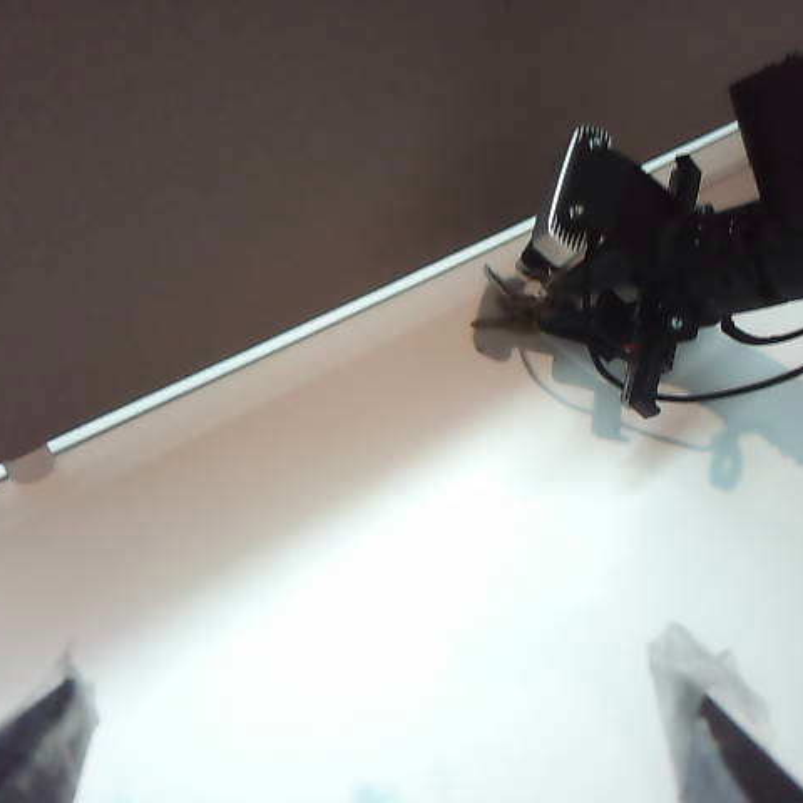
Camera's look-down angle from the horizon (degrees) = 47
